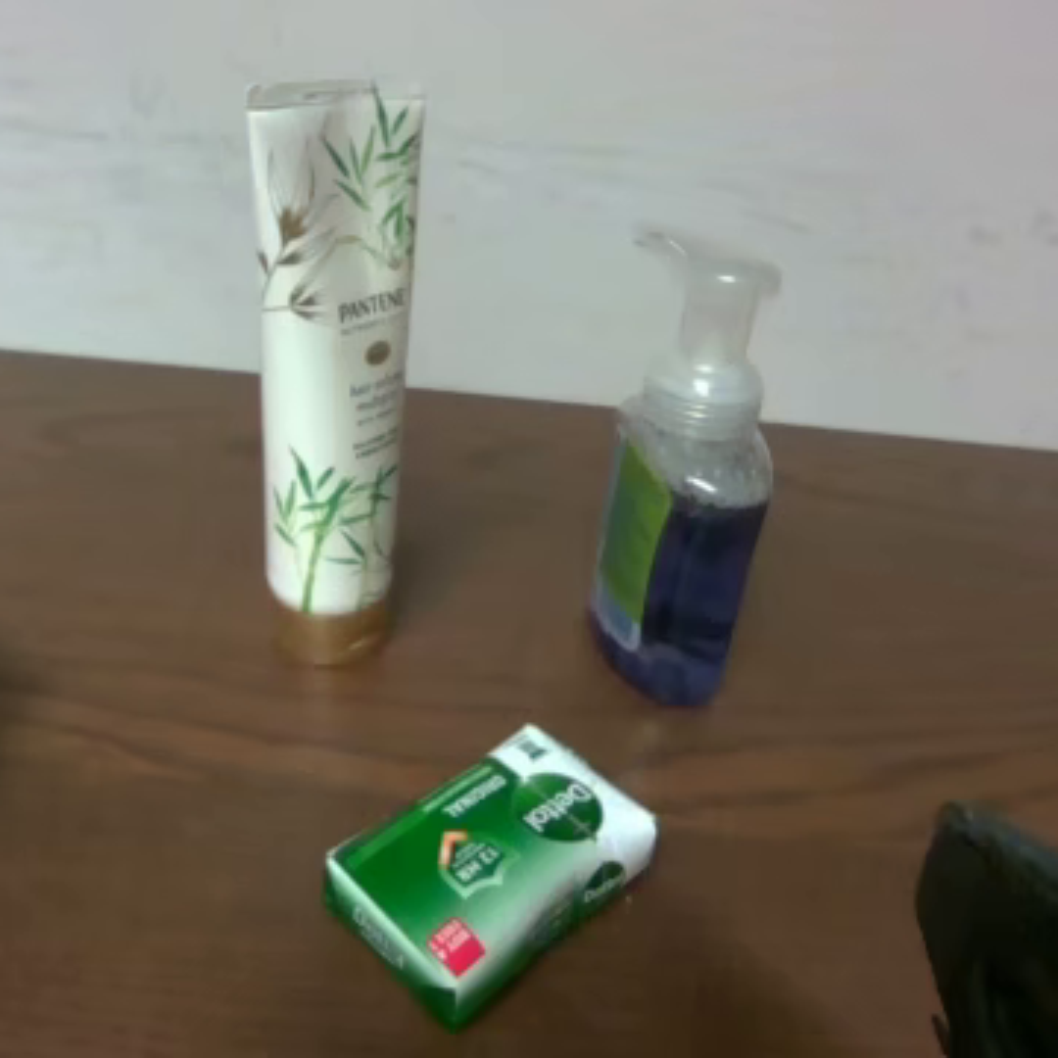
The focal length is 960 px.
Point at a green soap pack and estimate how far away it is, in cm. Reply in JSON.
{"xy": [509, 853], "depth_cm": 26.9}
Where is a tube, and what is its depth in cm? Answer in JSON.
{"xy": [333, 130], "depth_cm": 29.2}
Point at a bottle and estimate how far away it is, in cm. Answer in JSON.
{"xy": [686, 501], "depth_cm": 33.0}
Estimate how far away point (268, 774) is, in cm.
32.7
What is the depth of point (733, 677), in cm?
39.3
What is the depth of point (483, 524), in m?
0.481
